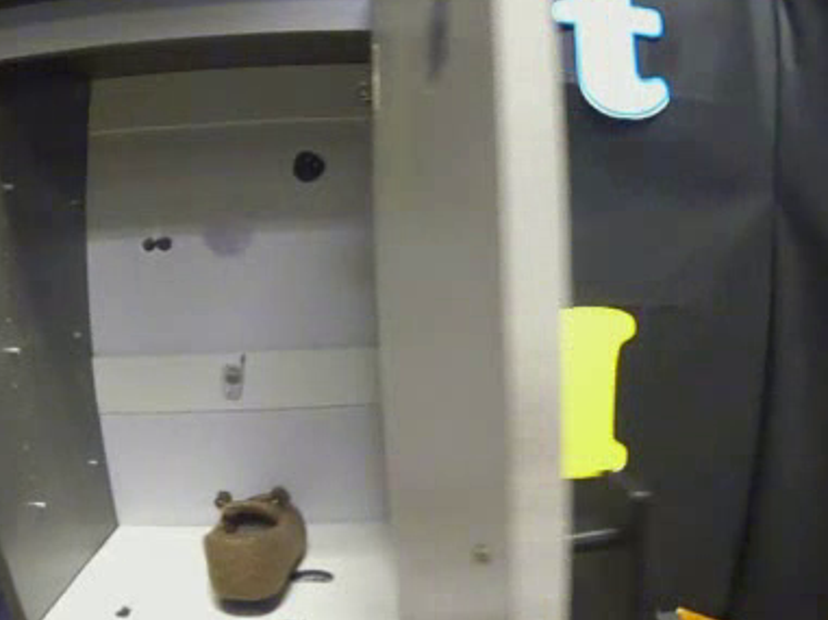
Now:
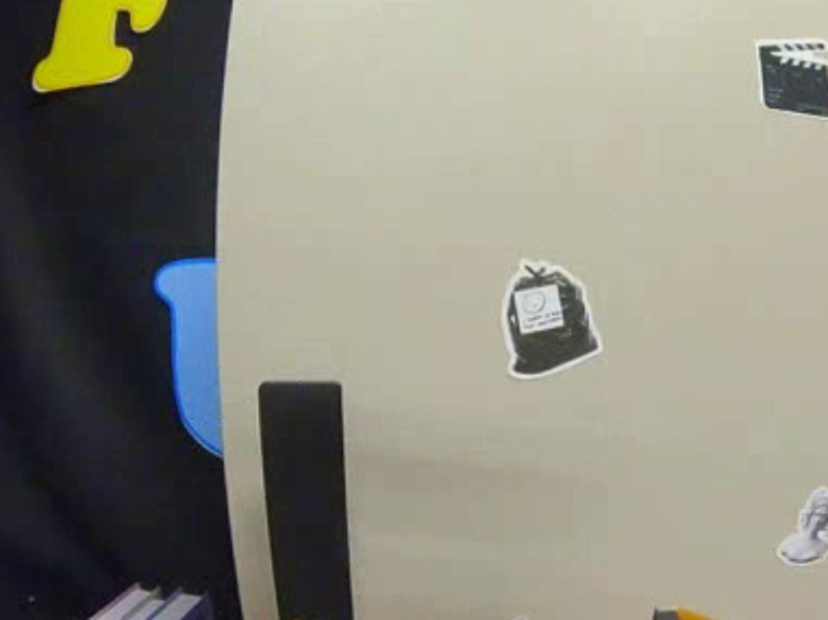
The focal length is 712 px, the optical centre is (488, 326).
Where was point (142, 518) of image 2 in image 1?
out of view
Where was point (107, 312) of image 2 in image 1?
out of view
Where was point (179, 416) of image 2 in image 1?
out of view
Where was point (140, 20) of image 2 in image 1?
out of view
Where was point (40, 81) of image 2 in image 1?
out of view
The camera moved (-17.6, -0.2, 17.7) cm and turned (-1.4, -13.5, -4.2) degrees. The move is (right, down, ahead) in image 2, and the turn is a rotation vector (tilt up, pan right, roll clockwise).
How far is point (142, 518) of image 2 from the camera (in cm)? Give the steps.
Same point in image 1: out of view, so can't triangulate
Depth ≈ 81.5 cm
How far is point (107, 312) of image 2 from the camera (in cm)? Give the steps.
Same point in image 1: out of view, so can't triangulate
Depth ≈ 80.1 cm
